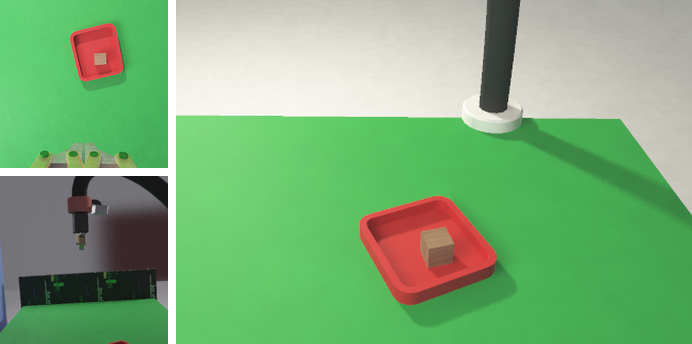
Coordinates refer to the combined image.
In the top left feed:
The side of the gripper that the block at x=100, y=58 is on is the right.
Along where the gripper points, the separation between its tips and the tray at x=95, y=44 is 0.303 m.
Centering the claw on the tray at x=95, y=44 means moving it 0.030 m right and 0.104 m up.
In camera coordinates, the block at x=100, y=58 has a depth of 0.370 m.
